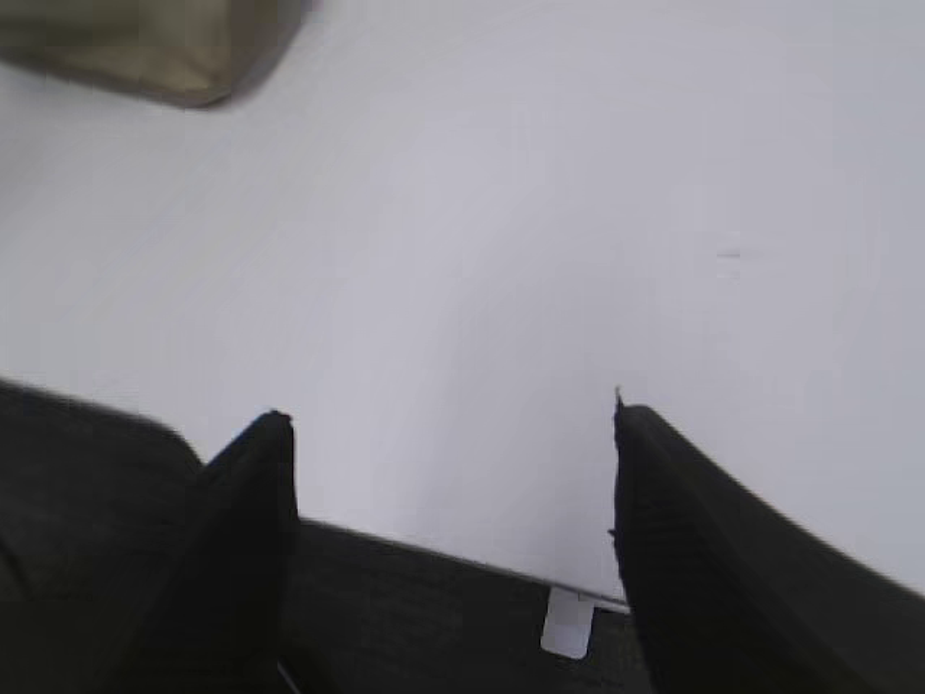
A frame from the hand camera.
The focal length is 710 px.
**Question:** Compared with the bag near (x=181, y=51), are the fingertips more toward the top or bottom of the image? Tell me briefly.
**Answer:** The fingertips are nearer the bottom of the image than the bag near (x=181, y=51).

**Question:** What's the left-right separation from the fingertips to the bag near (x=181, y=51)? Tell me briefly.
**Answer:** It comes to 5.7in to the left.

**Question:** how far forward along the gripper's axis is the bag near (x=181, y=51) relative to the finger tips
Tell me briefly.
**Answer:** 12.6in forward.

